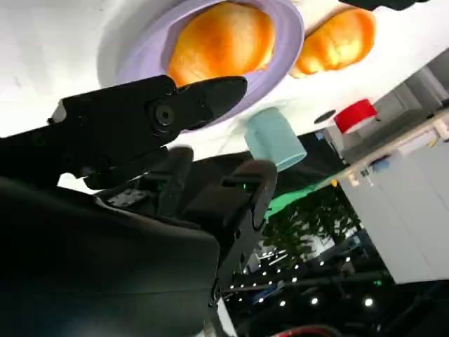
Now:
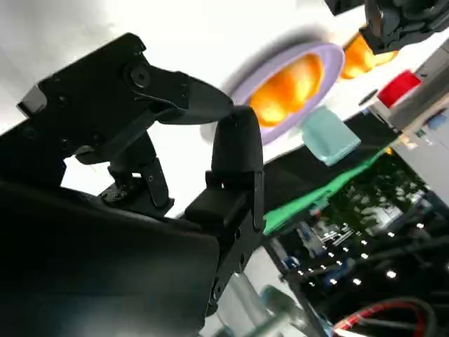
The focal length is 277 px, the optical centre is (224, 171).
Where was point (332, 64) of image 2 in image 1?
[289, 44]
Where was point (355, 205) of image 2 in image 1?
[295, 230]
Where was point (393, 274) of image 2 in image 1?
[317, 302]
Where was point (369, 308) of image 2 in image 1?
[288, 331]
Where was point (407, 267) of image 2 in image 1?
[329, 297]
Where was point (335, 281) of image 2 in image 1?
[263, 301]
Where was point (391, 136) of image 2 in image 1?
[339, 167]
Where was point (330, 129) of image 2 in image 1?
[277, 133]
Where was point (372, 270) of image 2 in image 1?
[299, 295]
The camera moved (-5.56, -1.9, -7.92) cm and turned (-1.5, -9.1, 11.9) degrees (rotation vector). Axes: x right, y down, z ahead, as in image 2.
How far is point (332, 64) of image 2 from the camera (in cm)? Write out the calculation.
Match in image 1: (289, 44)
Lens distortion: small
With the camera's turn undone = (289, 44) rotated by (1.5, 9.1, -11.9) degrees = (308, 13)
Shift in y = 13 - 64 = -51 px
Pixels from centre = 13 - 171 = -158 px
Depth = (focal length * move down - pixels from centre * move ahead) / shift = (277 * (-1.9) - (-158) * (-7.92)) / (-51) = (-526.3 - 1251.36) / (-51) = -1777.66 / (-51) = 34.9 cm
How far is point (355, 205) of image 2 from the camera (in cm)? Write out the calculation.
Match in image 1: (295, 230)
Lens distortion: small
With the camera's turn undone = (295, 230) rotated by (1.5, 9.1, -11.9) degrees = (354, 204)
Shift in x = 354 - 355 = -1 px, too small to triangulate
Depth: about 421.8 cm
